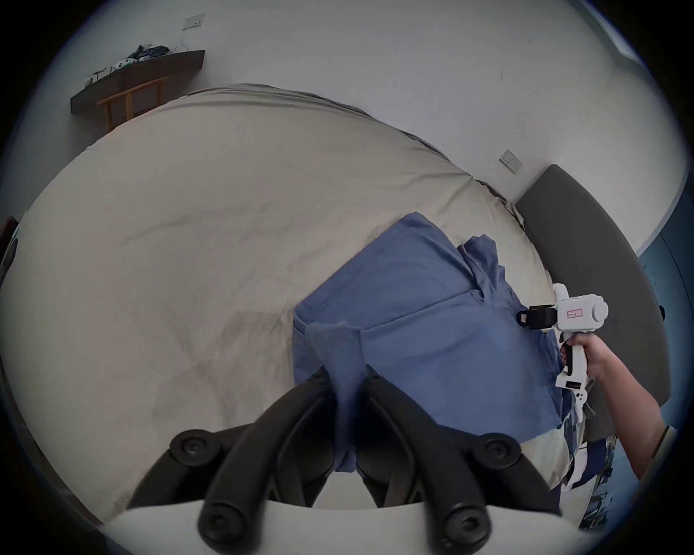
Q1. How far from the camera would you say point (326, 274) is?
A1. About 23.8cm.

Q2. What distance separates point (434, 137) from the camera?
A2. About 91.5cm.

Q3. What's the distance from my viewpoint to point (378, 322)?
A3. About 22.3cm.

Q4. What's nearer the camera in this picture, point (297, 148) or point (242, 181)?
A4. Point (242, 181).

